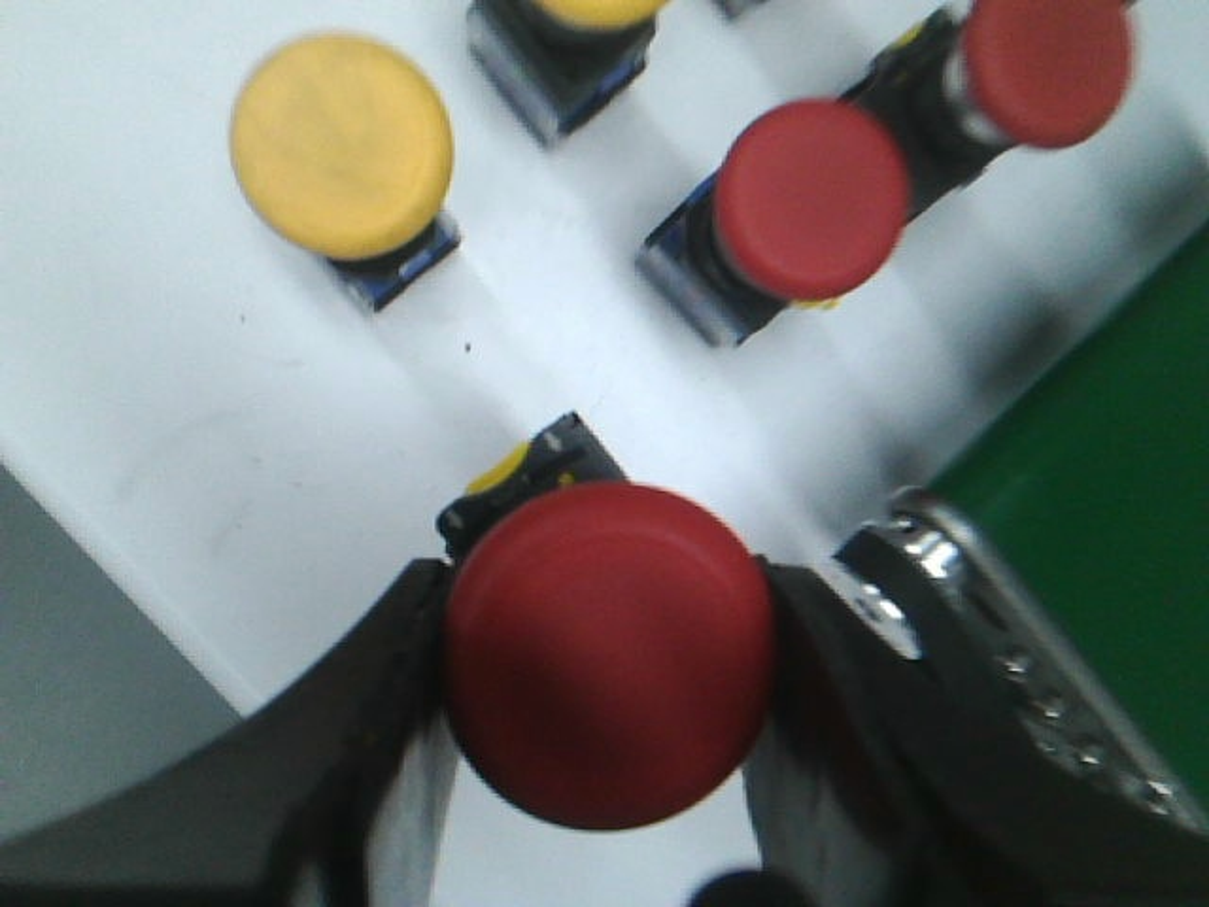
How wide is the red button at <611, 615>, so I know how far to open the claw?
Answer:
0.038 metres
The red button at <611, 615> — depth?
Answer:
0.105 metres
